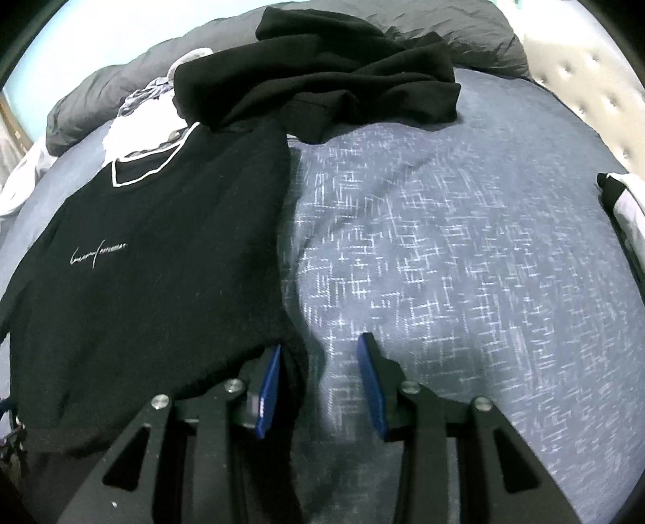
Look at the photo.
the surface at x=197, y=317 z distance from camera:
11.4 cm
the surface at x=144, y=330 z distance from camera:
11.6 cm
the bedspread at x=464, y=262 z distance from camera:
14.8 cm
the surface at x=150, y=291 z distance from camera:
13.1 cm
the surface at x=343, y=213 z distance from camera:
17.4 cm
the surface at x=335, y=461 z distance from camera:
10.2 cm
